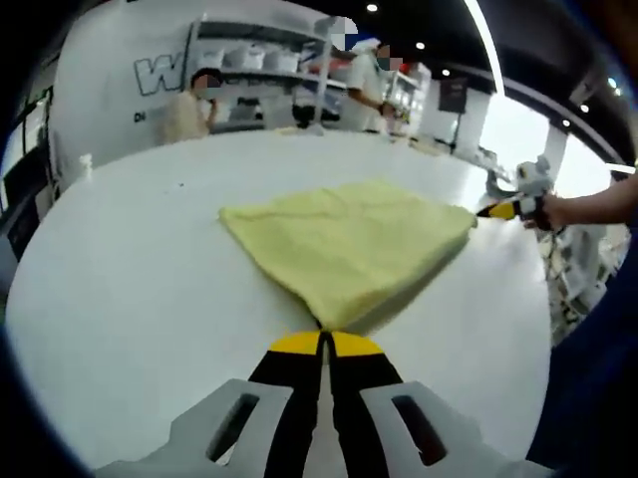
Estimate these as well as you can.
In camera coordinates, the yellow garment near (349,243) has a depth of 9 inches.
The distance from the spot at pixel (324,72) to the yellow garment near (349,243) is 101 inches.
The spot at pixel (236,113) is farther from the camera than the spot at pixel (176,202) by 71 inches.
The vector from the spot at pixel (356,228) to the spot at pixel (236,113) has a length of 103 inches.
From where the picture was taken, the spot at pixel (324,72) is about 74 inches away.
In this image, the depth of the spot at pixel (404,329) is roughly 6 inches.
